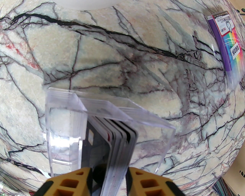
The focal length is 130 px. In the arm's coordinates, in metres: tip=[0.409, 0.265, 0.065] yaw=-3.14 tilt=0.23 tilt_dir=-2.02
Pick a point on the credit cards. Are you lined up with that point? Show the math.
Credit cards: pixel (117, 141)
Going straight down, the gripper lands at: (113, 162)
Gap right in the image ~ 0.001 m
Gap up in the image ~ 0.028 m
Image right, in the arm's axes = (cos(yaw), sin(yaw)) = (cos(-3.14), sin(-3.14)) = (-1.000, -0.002)
Image up, in the arm's axes = (-sin(yaw), cos(yaw)) = (0.002, -1.000)
Move = gap right * image right + gap up * image up = 0.001 * (-1.000, -0.002) + 0.028 * (0.002, -1.000) = (-0.001, -0.028) m
Target = tip + move = (0.409, 0.265) + (-0.001, -0.028) = (0.408, 0.237) m
Length of the move = sqrt((-0.001)**2 + (-0.028)**2) = 0.028 m
Lined up (within 0.02 m)? 0.028 >= 0.02, so no
